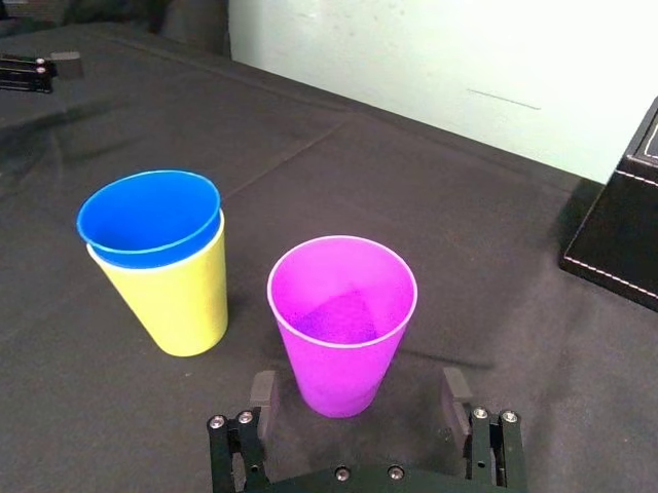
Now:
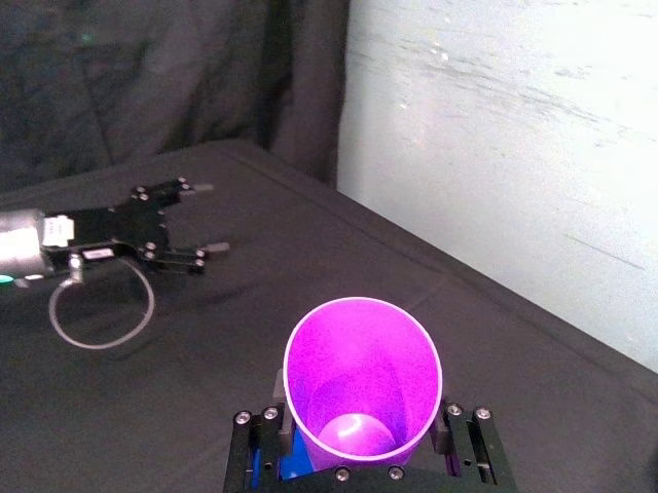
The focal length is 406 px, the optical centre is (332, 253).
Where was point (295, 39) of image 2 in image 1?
out of view
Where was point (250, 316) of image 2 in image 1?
[133, 165]
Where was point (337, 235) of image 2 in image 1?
[231, 93]
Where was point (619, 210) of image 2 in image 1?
[514, 50]
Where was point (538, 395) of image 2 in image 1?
[446, 194]
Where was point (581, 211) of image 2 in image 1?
[480, 60]
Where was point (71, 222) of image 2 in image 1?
out of view
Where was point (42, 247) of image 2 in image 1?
out of view
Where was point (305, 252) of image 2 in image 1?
[195, 108]
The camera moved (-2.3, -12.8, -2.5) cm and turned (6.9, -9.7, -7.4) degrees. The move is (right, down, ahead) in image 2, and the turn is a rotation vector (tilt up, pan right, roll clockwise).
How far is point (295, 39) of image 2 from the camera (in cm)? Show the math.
Match in image 1: out of view, so can't triangulate
Estimated depth: about 79.8 cm
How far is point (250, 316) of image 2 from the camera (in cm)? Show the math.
Match in image 1: (133, 165)
Lens distortion: small
Without the rotation = (133, 165) rotated by (-6.9, 9.7, 7.4) degrees = (224, 200)
Parallax in y = 200 - 316 = -116 px
Pixels from centre = 200 - 253 = -53 px
Depth = (focal length * move down - pixels from centre * move ahead) / parallax = (406 * (-12.8) - (-53) * (-2.5)) / (-116) = (-5196.8 - 132.5) / (-116) = -5329.3 / (-116) = 45.9 cm
